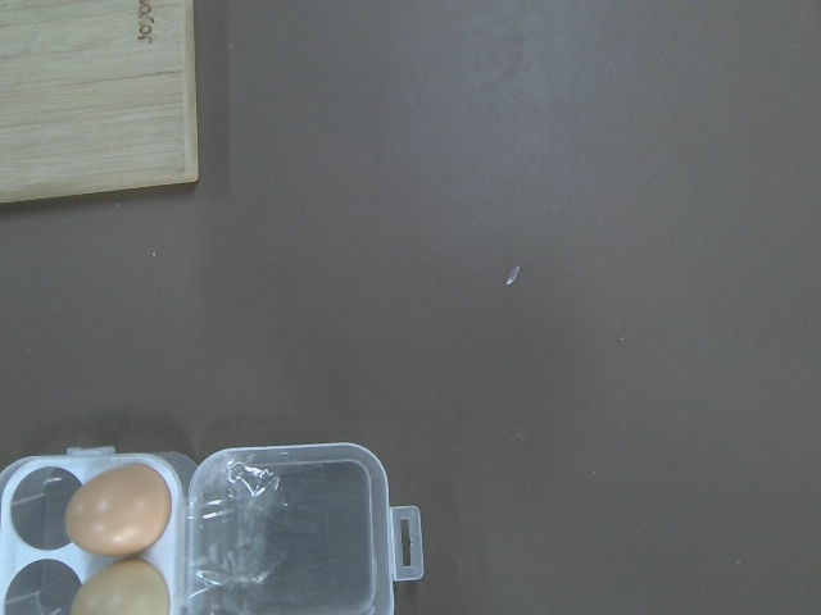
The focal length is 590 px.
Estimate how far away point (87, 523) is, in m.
0.277
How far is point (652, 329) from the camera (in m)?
0.333
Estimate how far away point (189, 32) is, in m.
0.365
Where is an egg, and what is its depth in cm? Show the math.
Pixel: (118, 513)
Edge pixels: (104, 472), (132, 553)
Span in the image = sqrt((132 - 104)^2 + (553 - 472)^2) = 86 px
True span: about 4.1 cm
Distance from the camera = focal length * true span / span in the image = 590 * 4.1 / 86 = 28.1 cm
